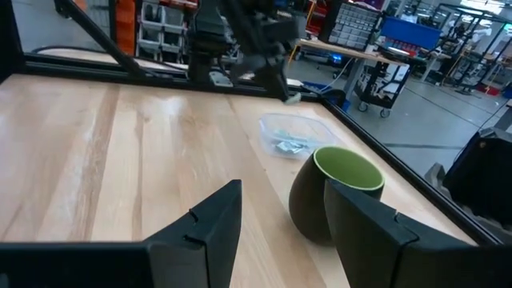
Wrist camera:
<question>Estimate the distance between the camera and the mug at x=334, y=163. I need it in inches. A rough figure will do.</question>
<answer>13 in.</answer>
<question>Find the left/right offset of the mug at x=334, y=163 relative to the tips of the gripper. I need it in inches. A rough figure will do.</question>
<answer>4 in right.</answer>
